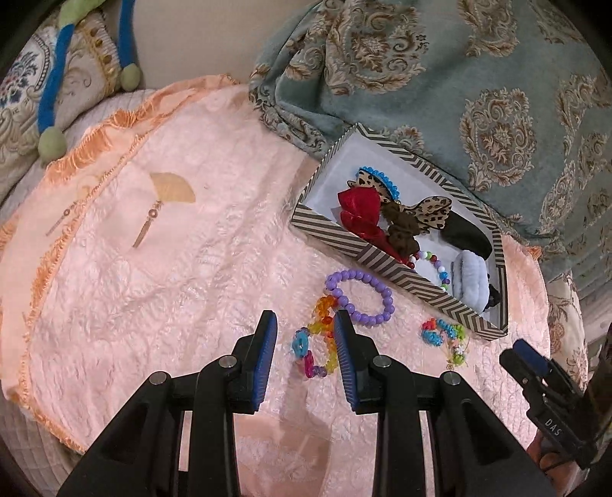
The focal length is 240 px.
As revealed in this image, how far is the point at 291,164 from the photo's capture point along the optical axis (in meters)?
0.29

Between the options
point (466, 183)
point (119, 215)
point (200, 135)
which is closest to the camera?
point (119, 215)

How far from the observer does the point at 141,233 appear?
0.624 feet

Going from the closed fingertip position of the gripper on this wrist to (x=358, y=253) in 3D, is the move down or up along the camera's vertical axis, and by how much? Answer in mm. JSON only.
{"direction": "up", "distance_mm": 38}

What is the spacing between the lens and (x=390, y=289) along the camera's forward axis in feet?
0.74

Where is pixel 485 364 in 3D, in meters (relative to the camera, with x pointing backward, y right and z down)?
(-0.225, 0.242, 0.146)

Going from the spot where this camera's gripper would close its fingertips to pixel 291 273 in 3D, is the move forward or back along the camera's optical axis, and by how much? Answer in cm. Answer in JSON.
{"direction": "forward", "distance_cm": 8.2}

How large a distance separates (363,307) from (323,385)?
0.272 ft

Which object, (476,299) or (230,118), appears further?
(230,118)

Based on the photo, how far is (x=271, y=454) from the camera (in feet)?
0.42

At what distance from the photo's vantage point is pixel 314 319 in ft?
0.65

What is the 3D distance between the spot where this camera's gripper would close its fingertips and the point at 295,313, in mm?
66

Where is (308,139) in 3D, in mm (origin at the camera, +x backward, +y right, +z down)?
(-321, 3, -174)

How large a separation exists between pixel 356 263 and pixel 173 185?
22.0 cm

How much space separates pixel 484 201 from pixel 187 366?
0.55m

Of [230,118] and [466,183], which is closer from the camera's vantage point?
[230,118]

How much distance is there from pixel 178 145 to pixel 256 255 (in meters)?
0.19

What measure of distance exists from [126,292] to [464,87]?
1.821 feet

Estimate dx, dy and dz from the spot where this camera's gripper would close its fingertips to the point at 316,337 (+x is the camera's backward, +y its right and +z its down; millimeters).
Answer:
(-57, 9, 33)

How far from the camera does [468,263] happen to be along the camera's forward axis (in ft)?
0.83

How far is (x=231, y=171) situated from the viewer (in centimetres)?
25.8

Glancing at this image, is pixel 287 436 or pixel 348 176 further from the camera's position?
pixel 348 176

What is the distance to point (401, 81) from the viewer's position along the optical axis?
27.6 cm

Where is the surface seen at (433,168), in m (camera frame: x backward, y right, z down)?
(-0.332, 0.211, -0.146)

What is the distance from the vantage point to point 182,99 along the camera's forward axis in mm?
292

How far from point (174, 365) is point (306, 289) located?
130 millimetres

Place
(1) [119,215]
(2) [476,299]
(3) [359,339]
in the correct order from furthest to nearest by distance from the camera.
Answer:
(2) [476,299] → (1) [119,215] → (3) [359,339]
